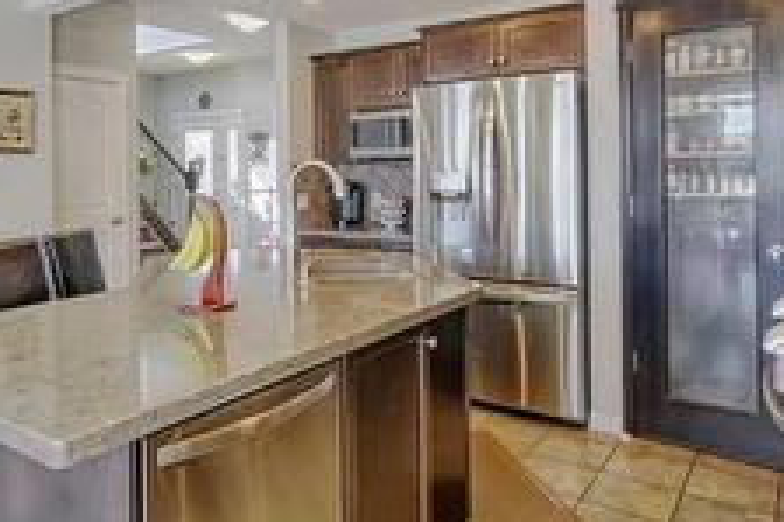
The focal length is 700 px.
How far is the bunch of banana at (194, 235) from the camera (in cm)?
213.1
